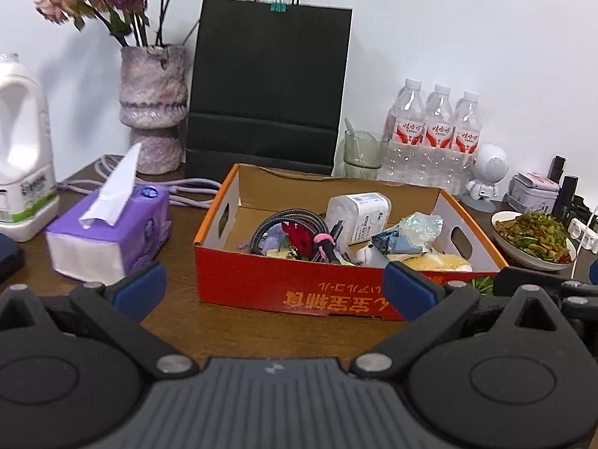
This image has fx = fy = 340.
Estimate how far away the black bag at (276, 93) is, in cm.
55.9
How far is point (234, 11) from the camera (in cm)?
51.2
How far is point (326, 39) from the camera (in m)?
0.508
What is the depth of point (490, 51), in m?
0.571
